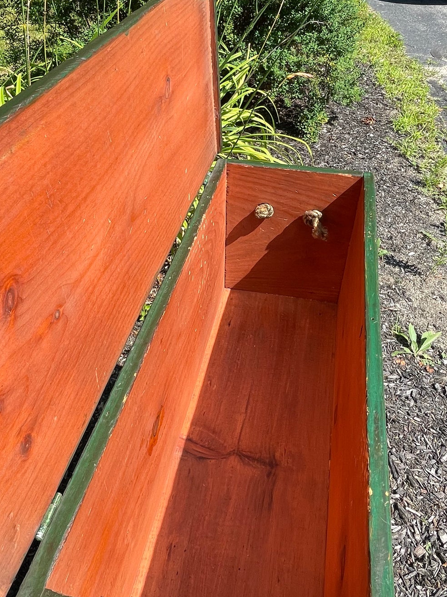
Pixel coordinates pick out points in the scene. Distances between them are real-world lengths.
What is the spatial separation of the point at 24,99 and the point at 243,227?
4.15ft

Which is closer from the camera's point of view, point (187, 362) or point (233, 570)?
point (233, 570)

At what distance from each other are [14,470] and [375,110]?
359 centimetres

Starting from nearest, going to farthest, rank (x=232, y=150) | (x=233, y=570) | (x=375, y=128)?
(x=233, y=570)
(x=232, y=150)
(x=375, y=128)

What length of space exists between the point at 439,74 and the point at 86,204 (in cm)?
410

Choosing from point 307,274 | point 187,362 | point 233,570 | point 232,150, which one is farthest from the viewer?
point 232,150

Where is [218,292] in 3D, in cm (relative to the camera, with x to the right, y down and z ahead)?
(-2, -2, 207)

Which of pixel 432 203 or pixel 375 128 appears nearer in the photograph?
pixel 432 203

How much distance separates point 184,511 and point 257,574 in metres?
0.24

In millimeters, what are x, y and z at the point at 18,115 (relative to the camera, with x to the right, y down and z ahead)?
(-298, -266, 811)

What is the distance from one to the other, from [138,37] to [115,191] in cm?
37

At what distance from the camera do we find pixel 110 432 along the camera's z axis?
1.04 m

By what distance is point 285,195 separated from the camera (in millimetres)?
1908

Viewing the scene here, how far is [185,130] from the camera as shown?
5.41 feet

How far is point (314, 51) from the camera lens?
310 centimetres

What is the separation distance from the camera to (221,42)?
2905 mm

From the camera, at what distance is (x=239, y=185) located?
194cm

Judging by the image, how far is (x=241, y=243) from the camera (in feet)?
6.81

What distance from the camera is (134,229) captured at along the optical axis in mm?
1300

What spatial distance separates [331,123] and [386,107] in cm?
51

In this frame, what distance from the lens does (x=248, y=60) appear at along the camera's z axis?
9.06 ft

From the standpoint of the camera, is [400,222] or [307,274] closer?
[307,274]

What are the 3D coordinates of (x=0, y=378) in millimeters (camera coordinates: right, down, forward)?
(-315, 112, 787)
